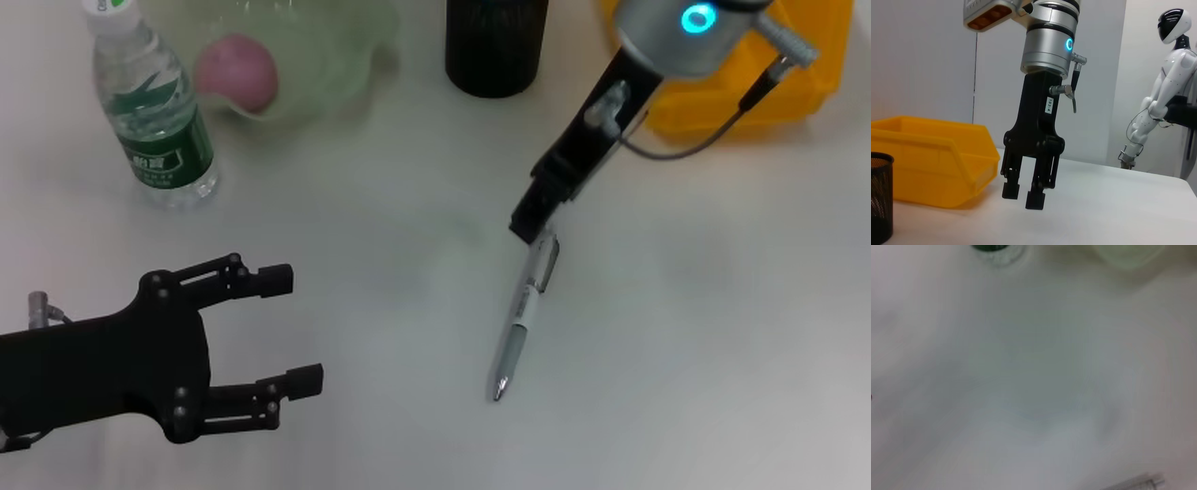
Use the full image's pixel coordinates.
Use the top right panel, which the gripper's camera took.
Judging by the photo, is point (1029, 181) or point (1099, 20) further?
point (1099, 20)

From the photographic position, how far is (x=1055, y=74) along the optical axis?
390 mm

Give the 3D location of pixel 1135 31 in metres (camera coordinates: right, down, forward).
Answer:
(0.795, -0.693, 2.369)

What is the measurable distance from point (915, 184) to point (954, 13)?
1.516 feet

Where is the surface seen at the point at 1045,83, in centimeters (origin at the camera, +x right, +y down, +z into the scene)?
(1.9, -5.0, 38.1)

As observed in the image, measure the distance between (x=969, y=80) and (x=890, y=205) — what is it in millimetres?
541

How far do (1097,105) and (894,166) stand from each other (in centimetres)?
52.7

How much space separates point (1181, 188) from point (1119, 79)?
1856 mm

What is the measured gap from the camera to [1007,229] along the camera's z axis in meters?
0.46

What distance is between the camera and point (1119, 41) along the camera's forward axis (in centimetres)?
79.7

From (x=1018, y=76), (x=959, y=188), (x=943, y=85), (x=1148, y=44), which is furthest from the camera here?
(x=1148, y=44)

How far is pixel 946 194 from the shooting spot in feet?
1.64

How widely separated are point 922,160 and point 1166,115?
1696 millimetres

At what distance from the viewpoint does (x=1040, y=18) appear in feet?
1.23

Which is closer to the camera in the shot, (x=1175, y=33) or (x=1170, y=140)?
(x=1175, y=33)

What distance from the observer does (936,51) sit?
0.73 meters

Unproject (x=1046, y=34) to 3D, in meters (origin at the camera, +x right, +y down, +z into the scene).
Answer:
(0.019, -0.108, 0.379)

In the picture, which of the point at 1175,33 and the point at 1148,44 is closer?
the point at 1175,33

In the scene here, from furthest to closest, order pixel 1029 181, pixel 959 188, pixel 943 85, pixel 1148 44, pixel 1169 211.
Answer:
1. pixel 1148 44
2. pixel 943 85
3. pixel 1029 181
4. pixel 1169 211
5. pixel 959 188

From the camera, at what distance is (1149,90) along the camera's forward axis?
2418mm

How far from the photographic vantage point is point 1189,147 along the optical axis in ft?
6.26

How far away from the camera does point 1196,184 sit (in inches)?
75.61

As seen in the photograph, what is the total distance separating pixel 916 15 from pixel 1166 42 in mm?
1709
